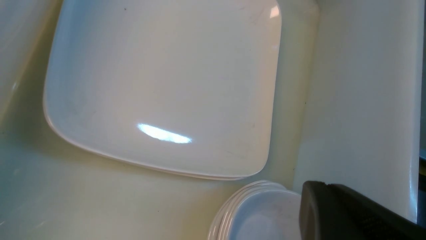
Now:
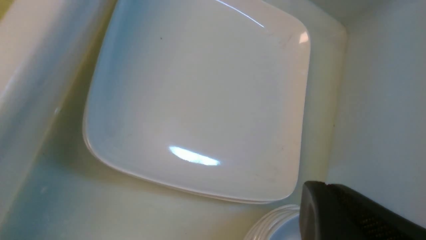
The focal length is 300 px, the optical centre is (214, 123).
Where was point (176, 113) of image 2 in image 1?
[144, 91]
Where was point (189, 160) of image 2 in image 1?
[159, 138]
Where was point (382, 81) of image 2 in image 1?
[352, 58]
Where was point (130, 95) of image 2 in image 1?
[95, 72]
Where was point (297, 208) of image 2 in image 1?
[267, 182]
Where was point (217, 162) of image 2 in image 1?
[188, 139]
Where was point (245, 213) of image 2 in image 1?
[216, 189]
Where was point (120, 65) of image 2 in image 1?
[82, 40]
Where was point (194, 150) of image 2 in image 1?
[164, 128]
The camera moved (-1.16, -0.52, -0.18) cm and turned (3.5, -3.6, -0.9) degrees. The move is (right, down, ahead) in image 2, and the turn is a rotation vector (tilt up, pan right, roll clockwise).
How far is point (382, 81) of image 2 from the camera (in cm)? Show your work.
In image 1: (352, 58)
Lens distortion: small
Without the rotation = (352, 58) rotated by (-3.5, 3.6, 0.9) degrees = (375, 78)
Parallax in x = 375 − 382 = -7 px, too small to triangulate
Estimated depth ≈ 39.3 cm
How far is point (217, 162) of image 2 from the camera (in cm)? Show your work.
In image 1: (188, 139)
Lens distortion: small
Without the rotation = (188, 139) rotated by (-3.5, 3.6, 0.9) degrees = (206, 157)
Parallax in x = 206 − 217 = -11 px
Pixels from centre = 206 − 214 = -8 px
Depth = (focal length × move right − pixels from centre × move ahead) / parallax = (300 × (-1.16) − (-8) × (-0.18)) / (-11) = (-348 − 1.44) / (-11) = -349.44 / (-11) = 31.8 cm
